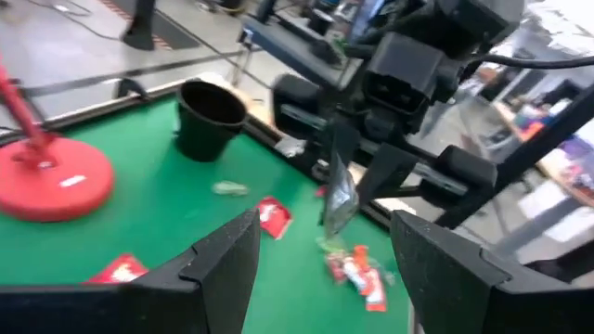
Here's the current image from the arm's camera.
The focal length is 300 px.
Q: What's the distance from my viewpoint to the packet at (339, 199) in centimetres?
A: 20.8 centimetres
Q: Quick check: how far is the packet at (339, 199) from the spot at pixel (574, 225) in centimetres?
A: 247.5 centimetres
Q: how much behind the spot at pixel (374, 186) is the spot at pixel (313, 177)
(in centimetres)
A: 53.7 centimetres
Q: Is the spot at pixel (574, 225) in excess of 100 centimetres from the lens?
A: Yes
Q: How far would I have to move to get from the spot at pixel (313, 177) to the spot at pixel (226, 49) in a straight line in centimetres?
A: 291.9 centimetres
